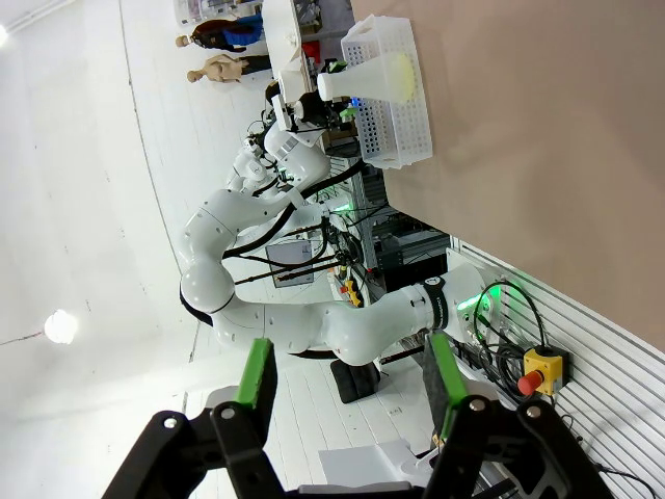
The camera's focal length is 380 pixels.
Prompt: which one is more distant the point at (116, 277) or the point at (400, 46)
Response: The point at (116, 277) is more distant.

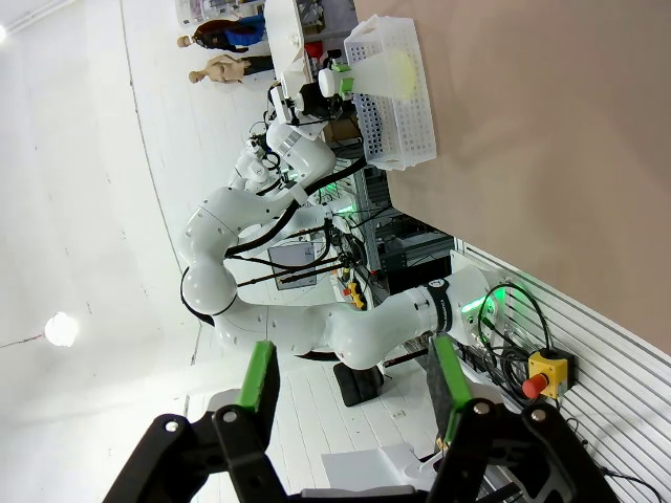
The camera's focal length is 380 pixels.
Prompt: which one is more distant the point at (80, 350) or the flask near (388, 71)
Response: The point at (80, 350) is more distant.

